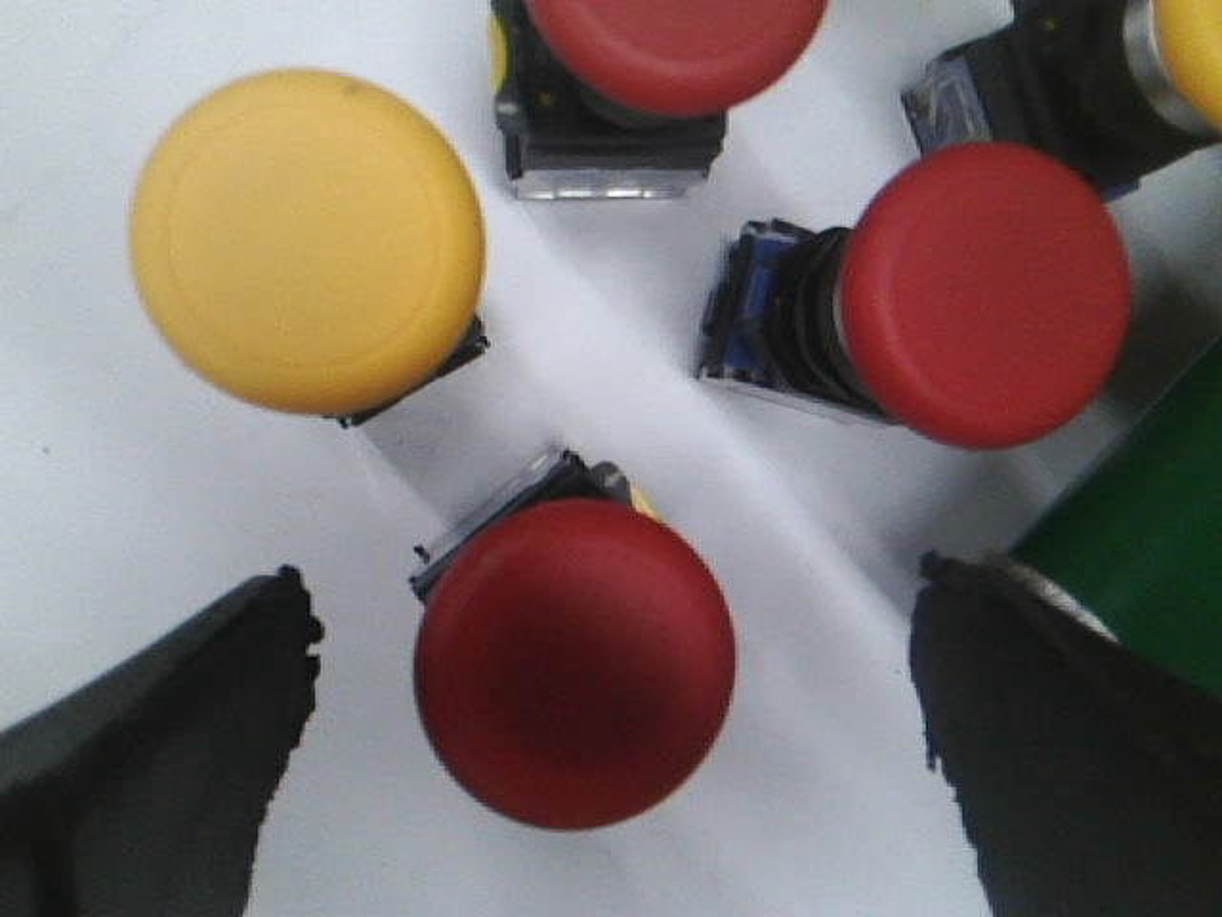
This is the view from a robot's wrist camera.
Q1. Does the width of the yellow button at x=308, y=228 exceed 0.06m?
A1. nope

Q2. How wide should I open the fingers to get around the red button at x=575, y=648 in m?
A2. Something like 0.037m.

